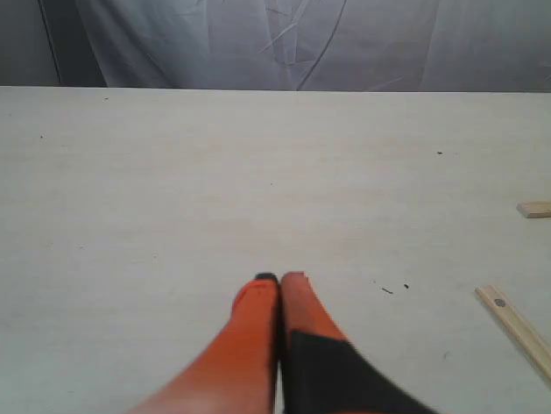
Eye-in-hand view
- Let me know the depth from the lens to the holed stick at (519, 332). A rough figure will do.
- approximately 32 cm
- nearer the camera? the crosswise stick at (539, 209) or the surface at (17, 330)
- the surface at (17, 330)
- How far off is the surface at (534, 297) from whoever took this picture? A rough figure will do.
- approximately 35 cm
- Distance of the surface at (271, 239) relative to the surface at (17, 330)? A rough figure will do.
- approximately 20 cm
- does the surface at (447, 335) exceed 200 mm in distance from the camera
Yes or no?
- yes
